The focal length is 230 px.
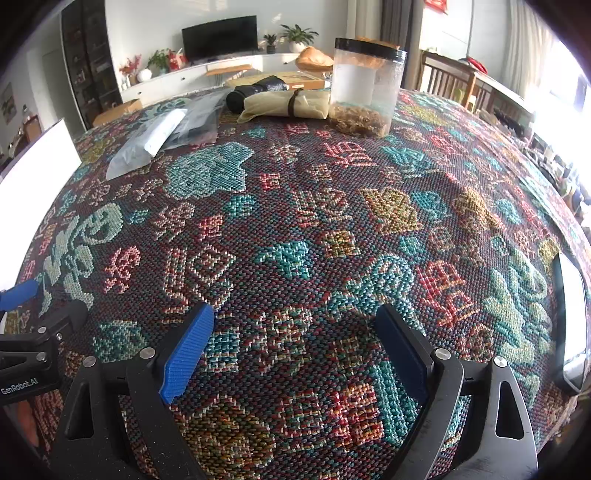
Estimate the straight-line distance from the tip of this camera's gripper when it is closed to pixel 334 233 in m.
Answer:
0.055

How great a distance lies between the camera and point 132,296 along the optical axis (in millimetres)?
121

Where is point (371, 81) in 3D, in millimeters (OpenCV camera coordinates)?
(87, -179, 192)

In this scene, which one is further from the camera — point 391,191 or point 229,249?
point 391,191

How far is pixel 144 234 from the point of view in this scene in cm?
15.3

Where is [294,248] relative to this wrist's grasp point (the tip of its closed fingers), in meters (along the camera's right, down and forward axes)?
(0.000, -0.034, 0.012)

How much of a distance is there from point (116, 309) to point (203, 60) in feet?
9.650

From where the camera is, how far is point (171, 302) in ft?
0.391

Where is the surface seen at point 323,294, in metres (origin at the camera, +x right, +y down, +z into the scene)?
(0.017, 0.028, 0.124)

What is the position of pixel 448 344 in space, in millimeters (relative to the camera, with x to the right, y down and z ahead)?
(90, 57, 99)

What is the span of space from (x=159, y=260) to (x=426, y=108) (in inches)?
21.58

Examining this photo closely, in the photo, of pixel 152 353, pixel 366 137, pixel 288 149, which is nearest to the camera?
pixel 152 353

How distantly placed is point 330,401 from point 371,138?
0.867 feet

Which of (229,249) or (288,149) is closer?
(229,249)

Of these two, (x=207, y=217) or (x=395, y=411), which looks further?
(x=207, y=217)

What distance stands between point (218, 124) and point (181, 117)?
5.7 centimetres

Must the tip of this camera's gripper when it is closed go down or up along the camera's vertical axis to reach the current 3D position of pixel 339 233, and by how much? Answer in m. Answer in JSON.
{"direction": "up", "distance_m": 0.044}

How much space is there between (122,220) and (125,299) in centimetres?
8.4

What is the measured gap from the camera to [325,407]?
3.41 inches

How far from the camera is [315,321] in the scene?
115 mm

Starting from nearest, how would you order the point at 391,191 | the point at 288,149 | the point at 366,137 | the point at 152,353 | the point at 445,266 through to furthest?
the point at 152,353 → the point at 445,266 → the point at 391,191 → the point at 288,149 → the point at 366,137

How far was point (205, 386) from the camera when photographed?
9.1 centimetres

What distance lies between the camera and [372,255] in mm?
139

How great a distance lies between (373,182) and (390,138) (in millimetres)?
111

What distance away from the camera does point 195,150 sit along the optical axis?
227 millimetres

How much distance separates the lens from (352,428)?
79 mm

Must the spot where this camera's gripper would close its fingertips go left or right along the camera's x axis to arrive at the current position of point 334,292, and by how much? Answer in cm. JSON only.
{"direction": "right", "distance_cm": 2.2}
